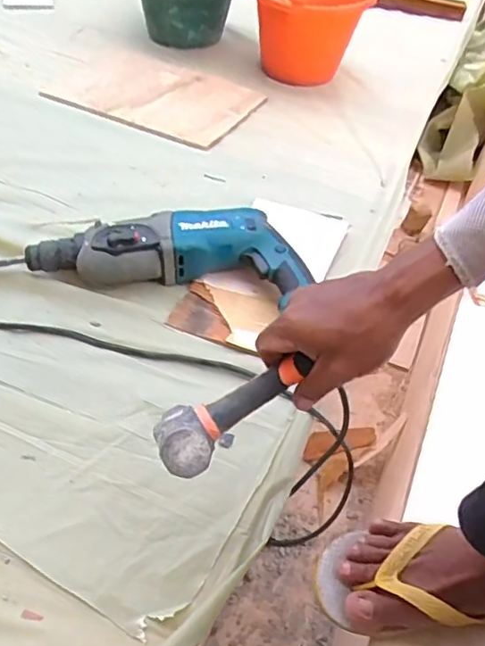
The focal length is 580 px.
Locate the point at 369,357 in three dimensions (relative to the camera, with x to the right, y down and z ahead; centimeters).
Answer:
(9.3, 2.7, 43.4)

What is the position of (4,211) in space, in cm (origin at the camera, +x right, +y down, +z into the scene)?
(-37.9, -17.5, 91.9)

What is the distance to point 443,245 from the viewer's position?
0.41 m

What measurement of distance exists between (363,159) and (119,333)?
674 millimetres

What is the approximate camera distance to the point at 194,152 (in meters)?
1.10

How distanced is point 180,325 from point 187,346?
0.144 ft

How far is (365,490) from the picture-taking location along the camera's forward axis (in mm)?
924

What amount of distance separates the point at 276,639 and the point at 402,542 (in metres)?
0.31

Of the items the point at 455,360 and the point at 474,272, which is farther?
the point at 455,360

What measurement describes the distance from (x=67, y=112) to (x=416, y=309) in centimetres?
96.5

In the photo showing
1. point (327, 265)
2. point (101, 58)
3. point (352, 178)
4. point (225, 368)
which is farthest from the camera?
point (101, 58)

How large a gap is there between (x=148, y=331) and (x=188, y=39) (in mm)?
983

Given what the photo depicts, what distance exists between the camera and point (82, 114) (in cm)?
114.8

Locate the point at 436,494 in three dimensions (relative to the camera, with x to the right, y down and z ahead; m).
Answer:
(0.252, 0.226, 0.756)

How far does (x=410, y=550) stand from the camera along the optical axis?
0.54m

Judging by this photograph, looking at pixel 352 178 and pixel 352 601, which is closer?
pixel 352 601

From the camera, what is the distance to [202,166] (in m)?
1.06

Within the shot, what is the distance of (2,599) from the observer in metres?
0.50

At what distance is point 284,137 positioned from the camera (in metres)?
1.17

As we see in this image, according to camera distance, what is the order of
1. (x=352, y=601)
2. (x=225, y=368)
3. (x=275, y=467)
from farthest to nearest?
1. (x=225, y=368)
2. (x=275, y=467)
3. (x=352, y=601)

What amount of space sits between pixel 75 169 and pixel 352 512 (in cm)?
73.9

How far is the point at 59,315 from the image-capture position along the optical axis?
2.504 ft

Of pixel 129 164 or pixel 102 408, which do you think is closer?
pixel 102 408
